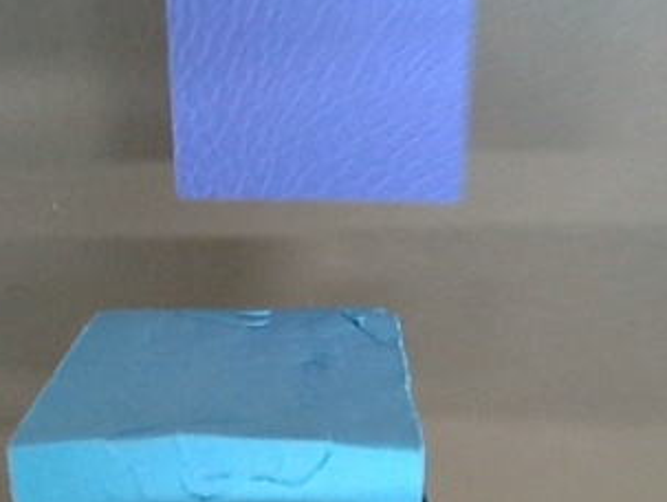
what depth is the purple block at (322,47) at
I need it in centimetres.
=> Approx. 16.4 cm.
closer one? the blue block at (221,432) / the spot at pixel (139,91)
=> The blue block at (221,432).
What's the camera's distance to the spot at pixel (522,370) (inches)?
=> Approx. 10.1 in.
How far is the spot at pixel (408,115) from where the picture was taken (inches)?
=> Approx. 6.6 in.
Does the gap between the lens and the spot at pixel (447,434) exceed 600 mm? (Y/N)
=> N.
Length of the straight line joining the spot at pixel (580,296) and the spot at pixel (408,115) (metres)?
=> Approx. 0.104 m.
